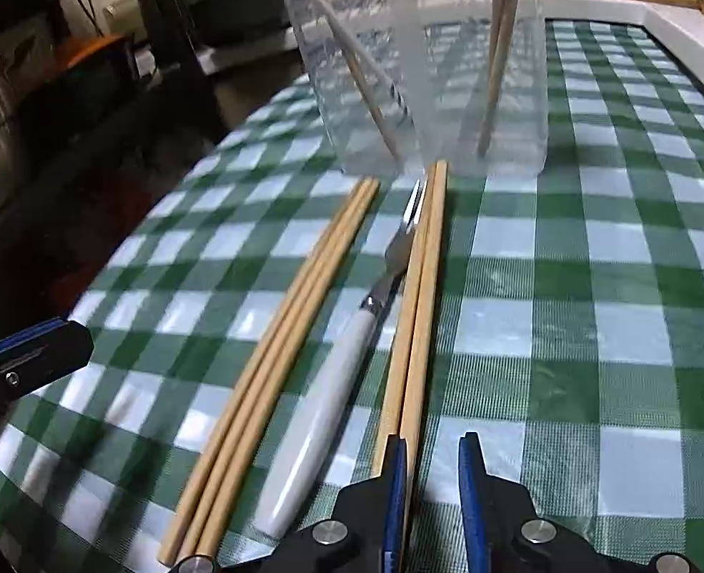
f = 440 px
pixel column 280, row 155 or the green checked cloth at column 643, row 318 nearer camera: the green checked cloth at column 643, row 318
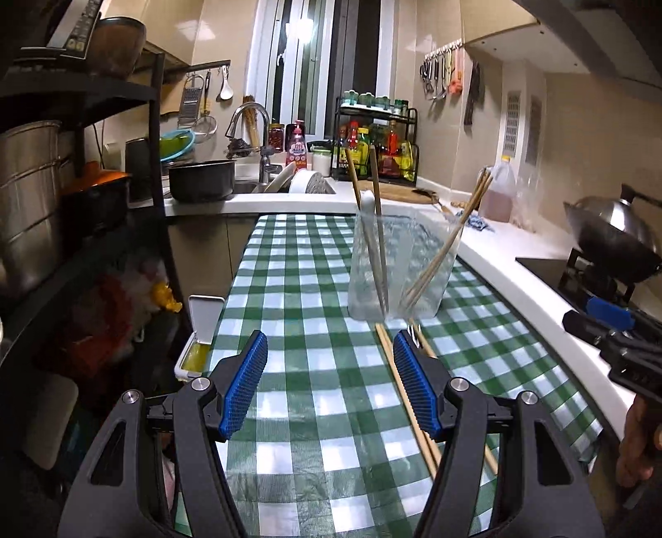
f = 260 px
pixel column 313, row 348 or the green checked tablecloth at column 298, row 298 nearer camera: pixel column 313, row 348
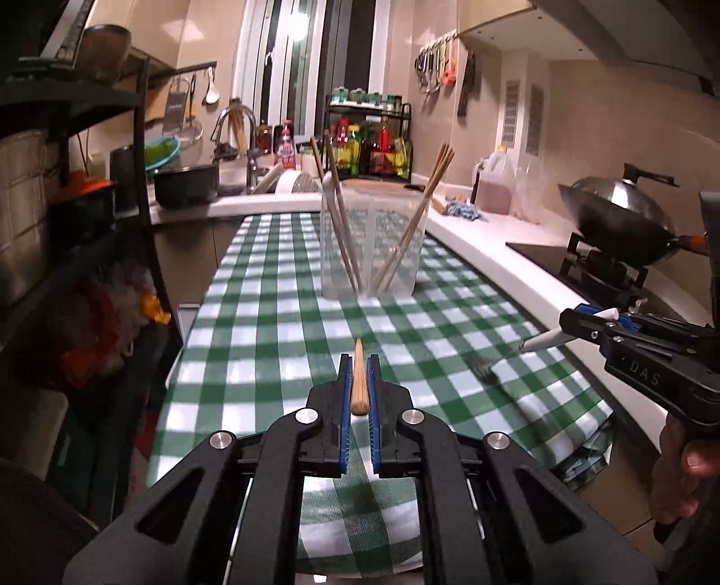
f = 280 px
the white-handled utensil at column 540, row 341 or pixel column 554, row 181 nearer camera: the white-handled utensil at column 540, row 341
